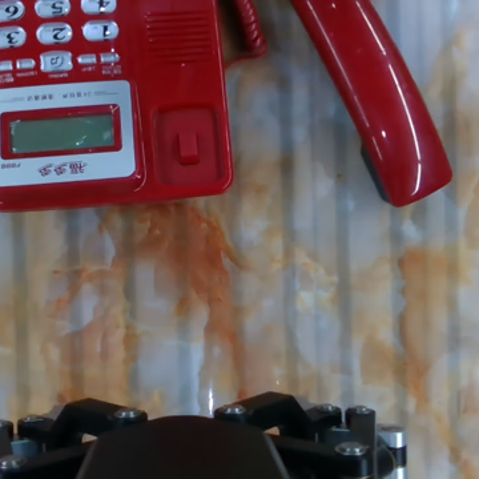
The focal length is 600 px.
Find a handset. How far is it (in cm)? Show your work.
Pixel: (369, 92)
Opposite edges: (344, 105), (410, 75)
Size in the image = √((410 − 344)² + (105 − 75)²) = 72 px
Actual size ≈ 4.8 cm
Distance from the camera = focal length × actual size ÷ size in the image = 600 × 4.8 ÷ 72 = 40.0 cm
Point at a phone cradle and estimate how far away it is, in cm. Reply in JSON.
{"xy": [189, 127], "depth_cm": 39.5}
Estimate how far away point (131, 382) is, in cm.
44.2
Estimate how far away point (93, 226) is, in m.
0.440
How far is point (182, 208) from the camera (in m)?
0.440
